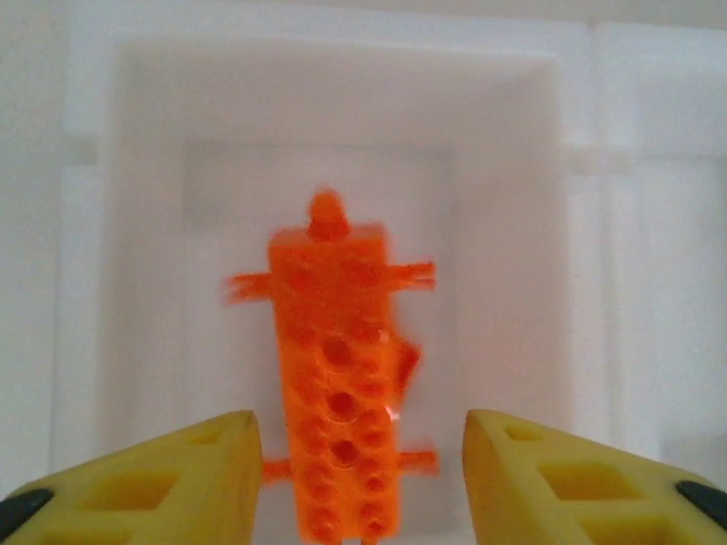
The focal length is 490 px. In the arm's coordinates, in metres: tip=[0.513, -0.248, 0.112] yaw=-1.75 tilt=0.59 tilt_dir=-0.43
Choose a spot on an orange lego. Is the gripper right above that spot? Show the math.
Orange lego: at (341, 415)
Where the gripper would land: (342, 408)
Gap right in the image ~ -0.001 m
Gap up in the image ~ -0.001 m
Image right, in the arm's axes = (cos(yaw), sin(yaw)) = (cos(-1.75), sin(-1.75)) = (-0.178, -0.984)
Image up, in the arm's axes = (-sin(yaw), cos(yaw)) = (0.984, -0.178)
Move = gap right * image right + gap up * image up = -0.001 * (-0.178, -0.984) + (-0.001) * (0.984, -0.178) = (-0.001, 0.001) m
Goal = tip + move = (0.513, -0.248) + (-0.001, 0.001) = (0.512, -0.247) m
Length of the move = sqrt((-0.001)**2 + 0.001**2) = 0.001 m
Lined up (within 0.02 m)? 0.001 < 0.02, so yes
